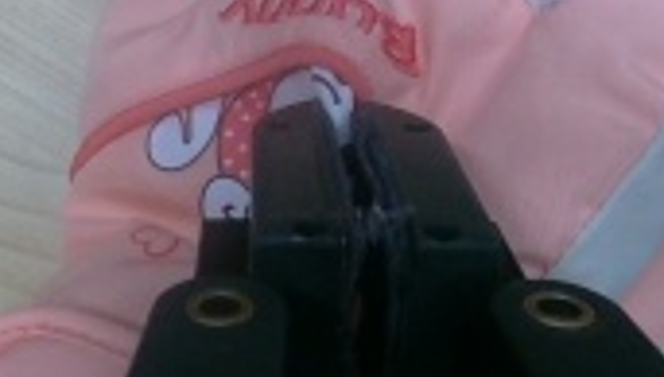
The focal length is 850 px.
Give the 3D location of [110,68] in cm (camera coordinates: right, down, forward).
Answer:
(-4.2, -2.3, 15.7)

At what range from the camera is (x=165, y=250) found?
13.9 cm

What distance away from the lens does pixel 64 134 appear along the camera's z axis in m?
0.185

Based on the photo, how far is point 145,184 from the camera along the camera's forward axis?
0.143m

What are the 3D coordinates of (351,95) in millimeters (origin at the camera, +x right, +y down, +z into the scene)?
(3, -15, 131)

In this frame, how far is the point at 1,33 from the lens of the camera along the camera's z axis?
19.2 centimetres

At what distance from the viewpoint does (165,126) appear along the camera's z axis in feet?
0.478

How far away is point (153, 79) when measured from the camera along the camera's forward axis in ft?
0.497

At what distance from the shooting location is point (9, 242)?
175mm

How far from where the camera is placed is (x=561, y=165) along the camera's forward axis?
0.117 m

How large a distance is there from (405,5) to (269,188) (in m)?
0.060

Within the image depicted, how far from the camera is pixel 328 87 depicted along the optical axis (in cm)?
13.3

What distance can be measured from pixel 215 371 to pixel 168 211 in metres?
0.079

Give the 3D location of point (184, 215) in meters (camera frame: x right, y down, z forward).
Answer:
(-0.025, 0.004, 0.140)
